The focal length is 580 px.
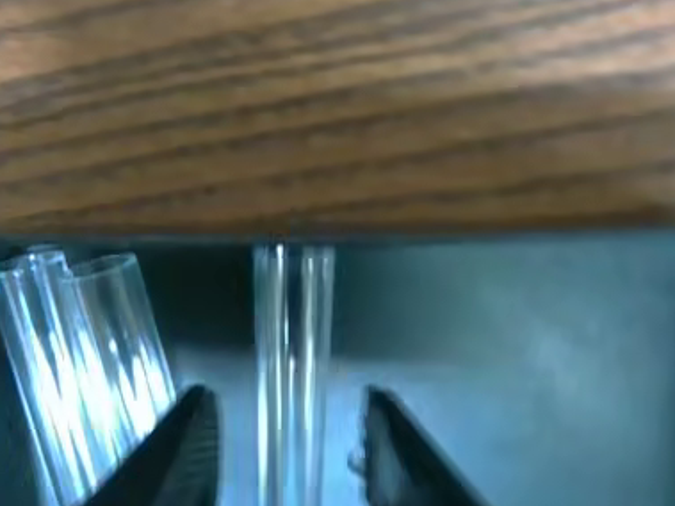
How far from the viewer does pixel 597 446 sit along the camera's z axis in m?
0.15

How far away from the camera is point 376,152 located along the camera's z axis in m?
0.13

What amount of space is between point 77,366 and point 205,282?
37mm

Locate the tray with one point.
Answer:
[558, 362]

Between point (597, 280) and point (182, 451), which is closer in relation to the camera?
point (182, 451)

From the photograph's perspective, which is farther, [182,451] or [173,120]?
[173,120]

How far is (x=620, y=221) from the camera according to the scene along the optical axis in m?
0.13

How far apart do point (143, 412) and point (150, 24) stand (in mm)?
90

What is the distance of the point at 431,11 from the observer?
124 mm

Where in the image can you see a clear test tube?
(296, 325)

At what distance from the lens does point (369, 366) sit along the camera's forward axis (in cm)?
13.9

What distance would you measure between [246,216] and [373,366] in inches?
1.81

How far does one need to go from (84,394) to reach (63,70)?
0.08 m

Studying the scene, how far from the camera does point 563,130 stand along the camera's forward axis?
0.13 meters

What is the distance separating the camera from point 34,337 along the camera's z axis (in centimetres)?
13.1

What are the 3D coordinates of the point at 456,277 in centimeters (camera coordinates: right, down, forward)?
(2.7, 0.5, 13.5)

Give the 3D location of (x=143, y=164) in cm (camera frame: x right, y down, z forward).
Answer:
(-4.5, -2.0, 13.0)

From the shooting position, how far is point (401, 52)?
0.13 m
